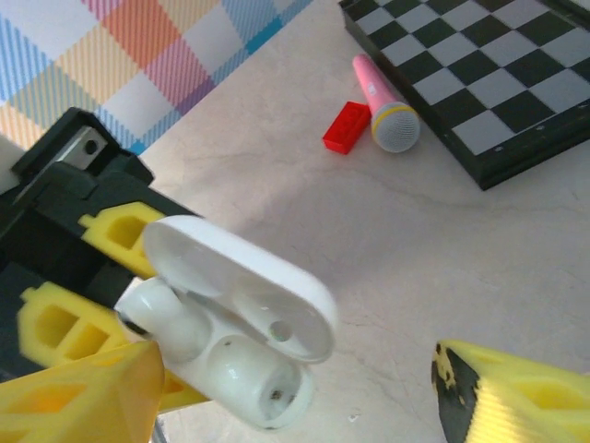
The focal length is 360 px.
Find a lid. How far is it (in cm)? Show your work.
Location: (201, 258)
Edges: (146, 226), (334, 335)
Apparent size = √((334 − 146)² + (335 − 226)²) = 217 px
Actual size ≈ 5.7 cm
Depth = focal length × actual size ÷ apparent size = 360 × 5.7 ÷ 217 = 9.5 cm
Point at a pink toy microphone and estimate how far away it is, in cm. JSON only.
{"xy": [394, 120], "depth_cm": 38.8}
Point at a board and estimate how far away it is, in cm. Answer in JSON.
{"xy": [492, 71], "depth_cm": 37.5}
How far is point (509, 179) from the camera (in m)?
0.36
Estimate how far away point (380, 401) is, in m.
0.31
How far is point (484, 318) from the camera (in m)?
0.31
